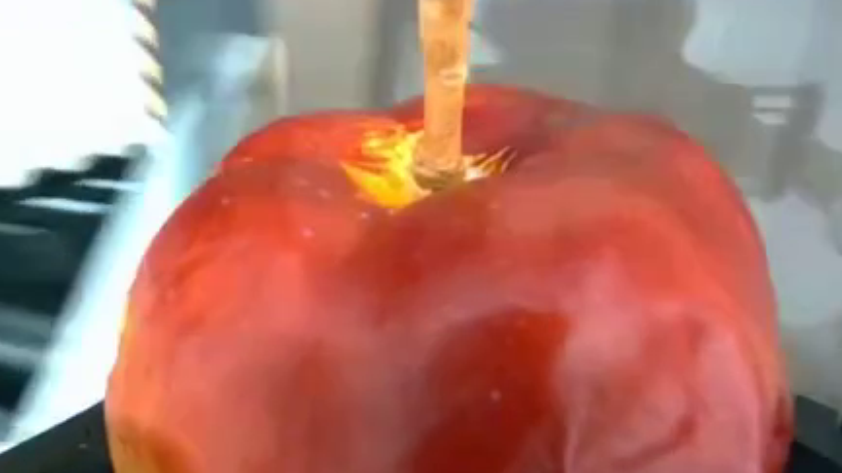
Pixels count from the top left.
**Work out how far the gripper fingertips are from the red apple. In cm, please. Digits only.**
5.7

